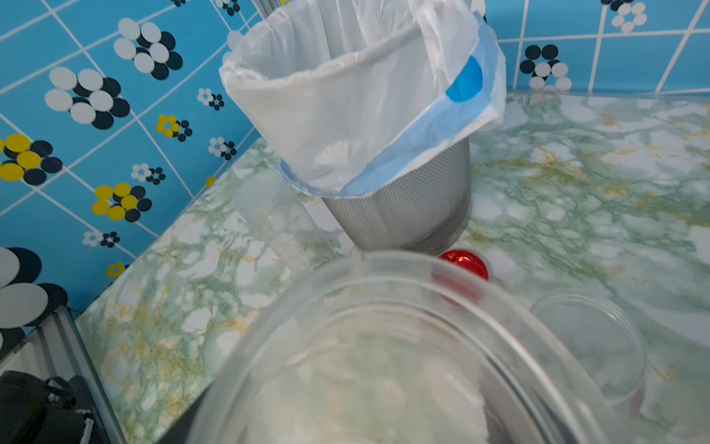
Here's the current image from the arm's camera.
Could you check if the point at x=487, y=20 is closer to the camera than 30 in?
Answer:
yep
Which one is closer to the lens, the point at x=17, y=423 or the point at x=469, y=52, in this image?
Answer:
Checking the point at x=17, y=423 against the point at x=469, y=52, the one with less depth is the point at x=469, y=52.
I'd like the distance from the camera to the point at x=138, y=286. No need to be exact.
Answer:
The distance from the camera to the point at x=138, y=286 is 22 in.
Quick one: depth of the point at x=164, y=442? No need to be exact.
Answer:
The estimated depth of the point at x=164, y=442 from the camera is 3 in.
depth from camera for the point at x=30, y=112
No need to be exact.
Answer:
From where the picture was taken, the point at x=30, y=112 is about 20 in away.
